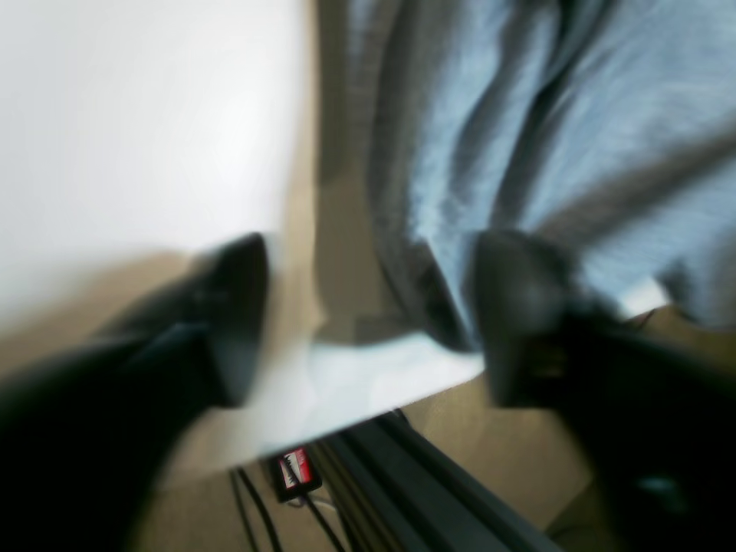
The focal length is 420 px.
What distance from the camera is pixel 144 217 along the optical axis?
0.455ft

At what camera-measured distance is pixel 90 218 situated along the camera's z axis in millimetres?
133

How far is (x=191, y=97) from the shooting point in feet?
0.456

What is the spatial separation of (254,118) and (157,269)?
61 mm

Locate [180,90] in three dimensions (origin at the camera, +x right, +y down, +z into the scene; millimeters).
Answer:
(-61, -61, 138)

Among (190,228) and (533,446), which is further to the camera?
(533,446)

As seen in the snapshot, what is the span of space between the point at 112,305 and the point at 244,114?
0.255 feet

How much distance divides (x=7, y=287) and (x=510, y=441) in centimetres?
133.0

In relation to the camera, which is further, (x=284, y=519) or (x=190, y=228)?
(x=284, y=519)

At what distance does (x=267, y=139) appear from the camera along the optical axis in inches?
5.85

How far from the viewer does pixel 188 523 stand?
0.877m

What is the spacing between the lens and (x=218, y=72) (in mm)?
141

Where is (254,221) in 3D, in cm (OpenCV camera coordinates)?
(-4.1, -1.9, 15.1)

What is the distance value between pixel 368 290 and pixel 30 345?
4.50 inches

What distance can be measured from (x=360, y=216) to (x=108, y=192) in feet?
0.279

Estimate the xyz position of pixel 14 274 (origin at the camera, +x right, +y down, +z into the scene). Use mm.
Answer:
(-107, 0, 128)

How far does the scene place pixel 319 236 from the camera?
16.1 cm

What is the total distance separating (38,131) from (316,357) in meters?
0.117

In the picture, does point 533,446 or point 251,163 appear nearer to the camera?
point 251,163

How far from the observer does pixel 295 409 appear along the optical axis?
0.172 meters

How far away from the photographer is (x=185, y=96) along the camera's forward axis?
0.454 ft
